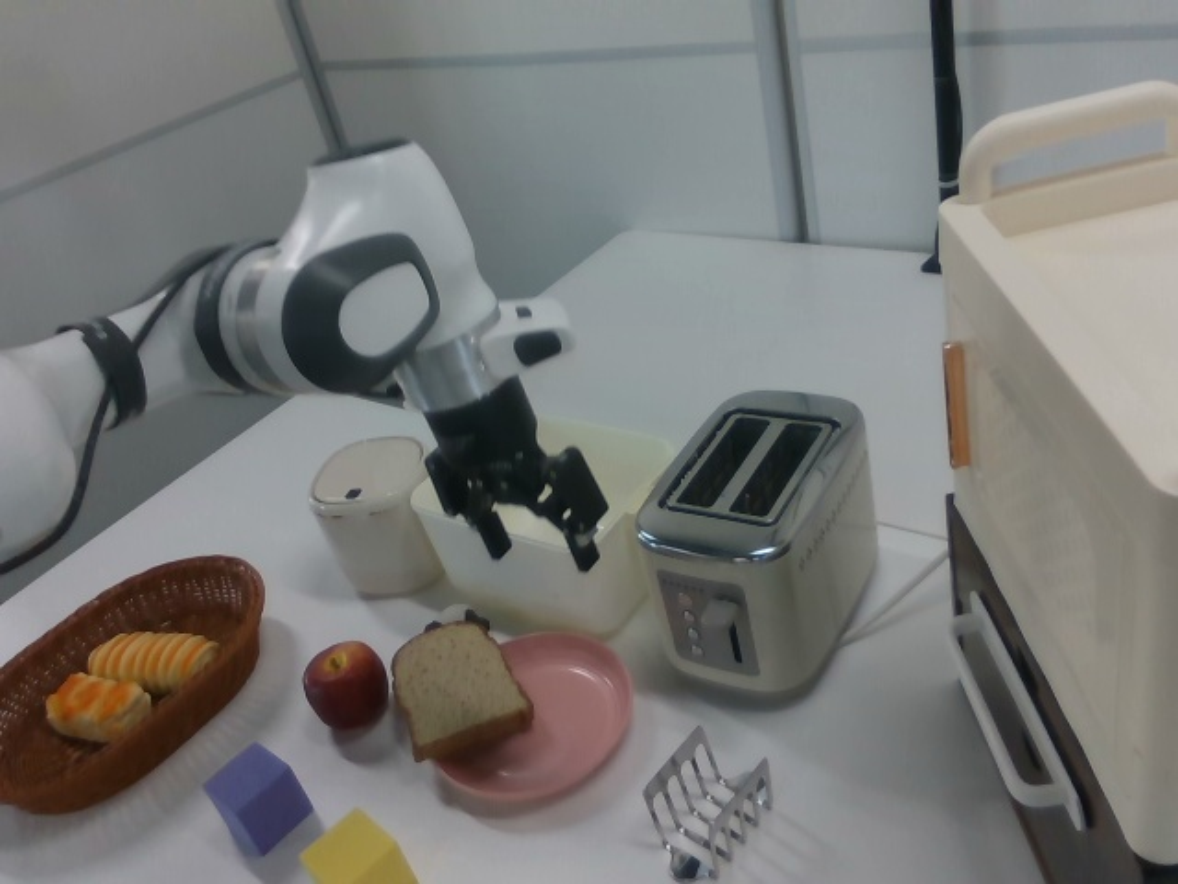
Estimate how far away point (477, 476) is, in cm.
84.0
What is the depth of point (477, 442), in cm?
78.9
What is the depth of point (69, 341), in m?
0.654
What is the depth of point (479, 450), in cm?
79.2
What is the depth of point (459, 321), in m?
0.745
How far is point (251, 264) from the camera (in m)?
0.687
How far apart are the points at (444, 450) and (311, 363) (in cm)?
16.8
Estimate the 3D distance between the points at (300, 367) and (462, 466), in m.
0.177
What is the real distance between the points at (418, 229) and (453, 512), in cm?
26.7
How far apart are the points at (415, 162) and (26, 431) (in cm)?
29.7
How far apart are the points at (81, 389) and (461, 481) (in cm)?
31.6
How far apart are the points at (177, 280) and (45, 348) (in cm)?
10.9
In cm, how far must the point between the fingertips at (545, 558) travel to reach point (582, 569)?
4.8
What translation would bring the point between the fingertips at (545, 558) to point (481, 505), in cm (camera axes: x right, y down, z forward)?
-4.9, -4.4, -2.1
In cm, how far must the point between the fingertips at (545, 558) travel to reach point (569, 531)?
7.0
